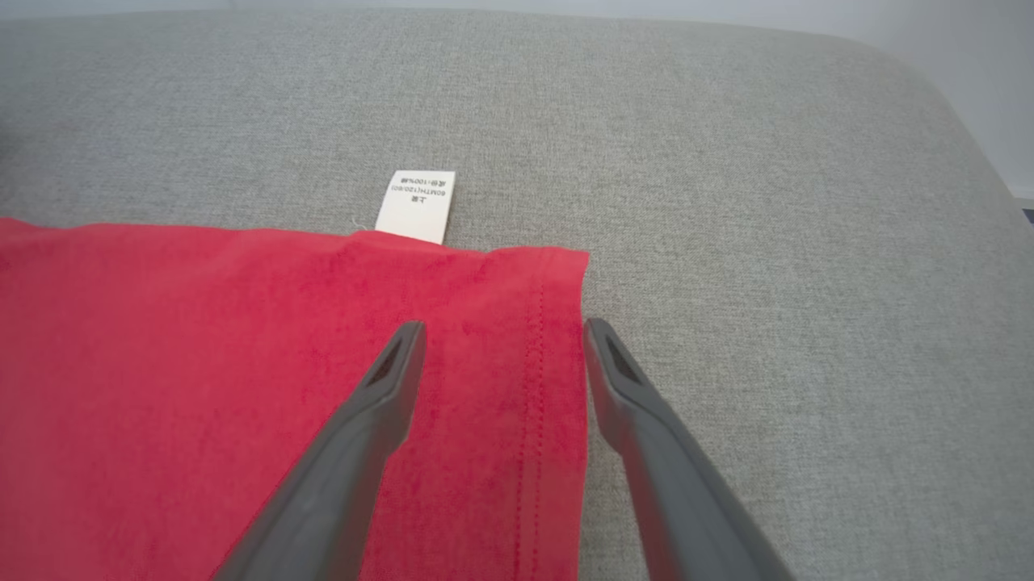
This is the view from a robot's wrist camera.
width (the label)	0.03 metres
the label z distance from camera	0.16 metres
